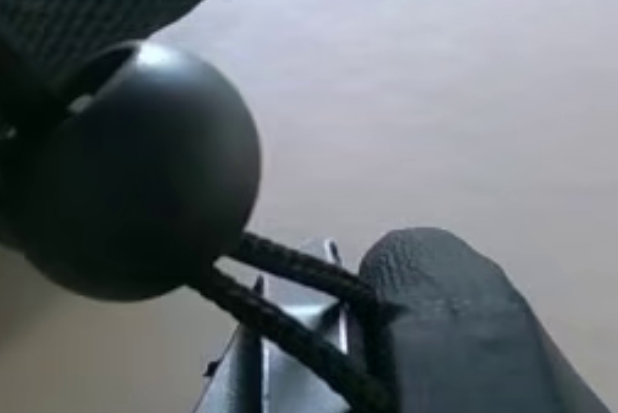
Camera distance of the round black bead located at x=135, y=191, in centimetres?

Approx. 6.9 centimetres.

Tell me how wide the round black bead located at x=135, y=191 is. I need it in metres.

Approx. 0.020 metres.

